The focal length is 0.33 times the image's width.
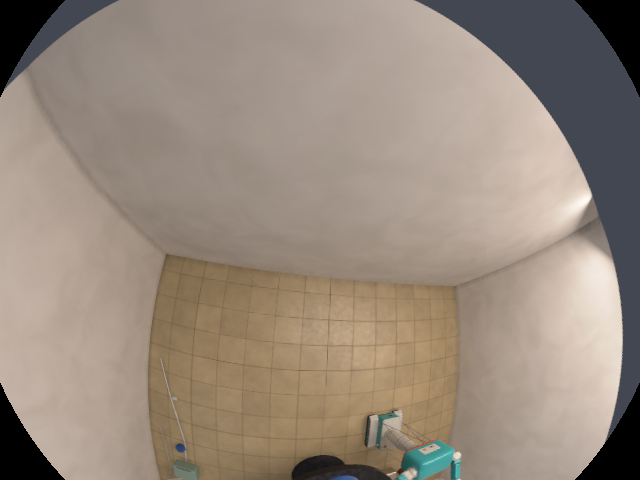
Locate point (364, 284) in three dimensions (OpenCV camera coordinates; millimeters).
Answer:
(554, 554, 2551)

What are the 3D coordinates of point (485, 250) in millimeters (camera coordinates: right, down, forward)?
(1531, 97, 1533)

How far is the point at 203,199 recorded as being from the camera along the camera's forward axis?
1.086 meters

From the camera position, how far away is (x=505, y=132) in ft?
1.689

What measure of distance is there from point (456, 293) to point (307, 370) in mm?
2489

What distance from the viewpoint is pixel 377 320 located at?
2395 mm

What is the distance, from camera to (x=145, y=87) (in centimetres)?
41.8

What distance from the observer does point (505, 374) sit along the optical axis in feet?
4.866

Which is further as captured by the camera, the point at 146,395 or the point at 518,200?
the point at 146,395

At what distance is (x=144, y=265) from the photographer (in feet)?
5.429

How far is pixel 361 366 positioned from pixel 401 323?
2.497 feet

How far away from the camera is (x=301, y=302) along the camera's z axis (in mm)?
2299

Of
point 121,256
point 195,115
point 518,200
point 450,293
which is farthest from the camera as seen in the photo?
point 450,293

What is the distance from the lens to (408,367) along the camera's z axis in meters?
2.211

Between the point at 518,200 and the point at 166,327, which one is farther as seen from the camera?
the point at 166,327

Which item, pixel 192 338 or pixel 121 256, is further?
pixel 192 338

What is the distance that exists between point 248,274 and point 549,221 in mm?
3014

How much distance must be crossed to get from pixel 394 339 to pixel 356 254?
1.422 metres

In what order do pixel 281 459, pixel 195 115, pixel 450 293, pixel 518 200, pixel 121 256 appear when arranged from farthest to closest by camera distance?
pixel 450 293, pixel 281 459, pixel 121 256, pixel 518 200, pixel 195 115

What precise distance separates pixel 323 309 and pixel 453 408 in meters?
2.686

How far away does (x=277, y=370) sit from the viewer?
193.1 centimetres

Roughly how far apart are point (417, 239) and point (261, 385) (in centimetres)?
208.5

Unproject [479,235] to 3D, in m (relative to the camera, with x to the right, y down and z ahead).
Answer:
(1.213, -0.034, 1.287)
